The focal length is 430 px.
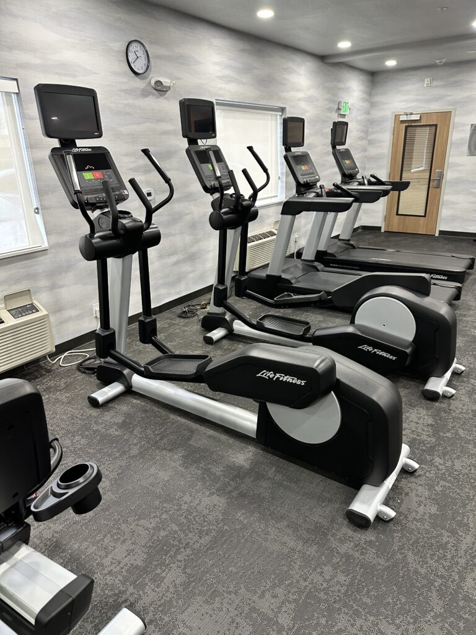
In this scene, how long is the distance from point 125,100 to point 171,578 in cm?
358

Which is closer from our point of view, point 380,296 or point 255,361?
point 255,361

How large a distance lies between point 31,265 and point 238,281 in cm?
161

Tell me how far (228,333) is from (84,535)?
2210 mm

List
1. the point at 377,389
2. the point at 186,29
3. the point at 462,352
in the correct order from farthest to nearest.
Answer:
the point at 186,29 > the point at 462,352 > the point at 377,389

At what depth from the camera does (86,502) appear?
4.33 feet

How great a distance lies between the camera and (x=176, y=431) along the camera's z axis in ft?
8.38

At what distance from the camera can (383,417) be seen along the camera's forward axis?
1836 millimetres

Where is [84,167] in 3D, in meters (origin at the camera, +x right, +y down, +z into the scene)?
(-0.89, -0.87, 2.53)

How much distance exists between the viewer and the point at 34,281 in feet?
10.8

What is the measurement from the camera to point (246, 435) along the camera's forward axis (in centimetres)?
247

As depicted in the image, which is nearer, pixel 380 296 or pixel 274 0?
pixel 380 296

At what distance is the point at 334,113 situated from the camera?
6984 millimetres

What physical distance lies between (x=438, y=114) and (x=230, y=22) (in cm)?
458

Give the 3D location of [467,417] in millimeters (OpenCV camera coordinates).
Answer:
(1383, 601, 2625)

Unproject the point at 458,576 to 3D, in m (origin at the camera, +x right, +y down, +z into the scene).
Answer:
(0.83, 0.98, 1.64)

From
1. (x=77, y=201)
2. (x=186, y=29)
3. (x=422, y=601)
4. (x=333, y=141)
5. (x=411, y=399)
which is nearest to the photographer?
(x=422, y=601)

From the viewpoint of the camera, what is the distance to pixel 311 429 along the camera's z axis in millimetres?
2041

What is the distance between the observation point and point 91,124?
2.57 m

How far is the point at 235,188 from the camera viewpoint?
10.8 ft

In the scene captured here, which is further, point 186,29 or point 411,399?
point 186,29

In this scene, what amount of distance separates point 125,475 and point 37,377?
1.41m

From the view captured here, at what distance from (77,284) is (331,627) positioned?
2.99 m
